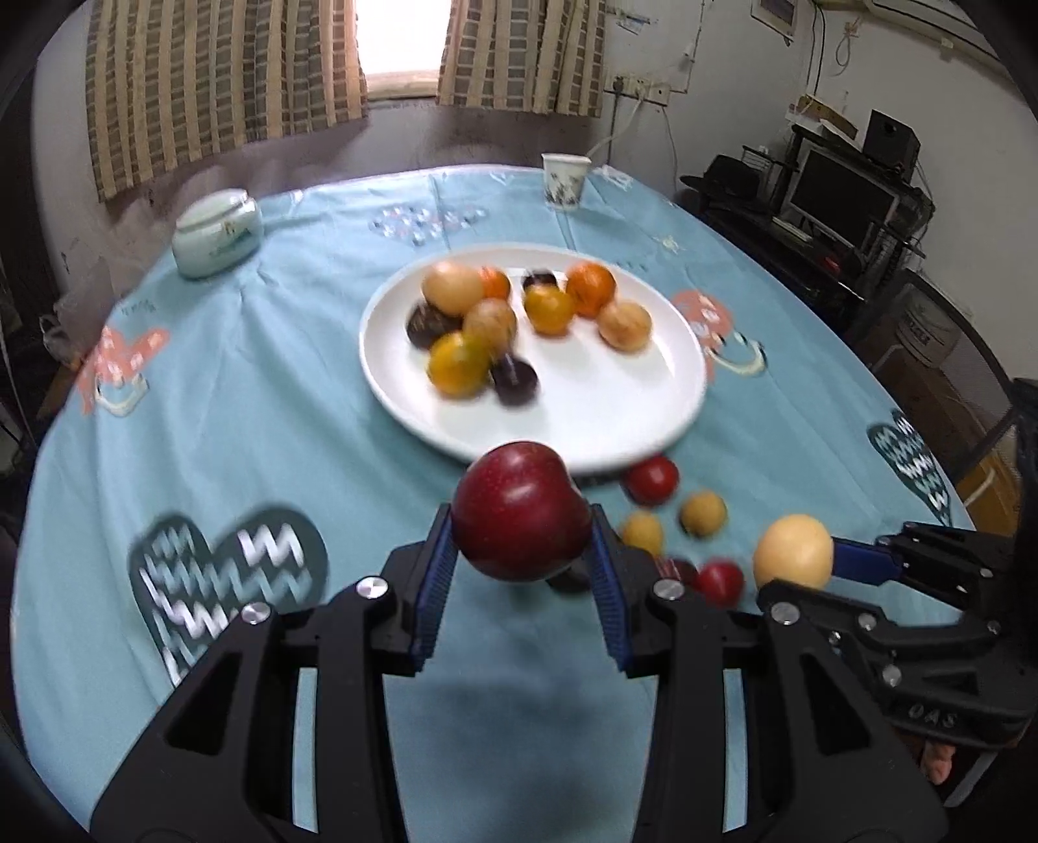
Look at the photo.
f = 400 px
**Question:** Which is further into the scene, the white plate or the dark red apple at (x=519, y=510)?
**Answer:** The white plate.

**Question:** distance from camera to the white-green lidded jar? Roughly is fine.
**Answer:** ~35 cm.

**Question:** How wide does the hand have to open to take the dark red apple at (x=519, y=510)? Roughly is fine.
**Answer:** ~4 cm.

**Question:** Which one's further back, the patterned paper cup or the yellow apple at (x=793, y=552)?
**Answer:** The patterned paper cup.

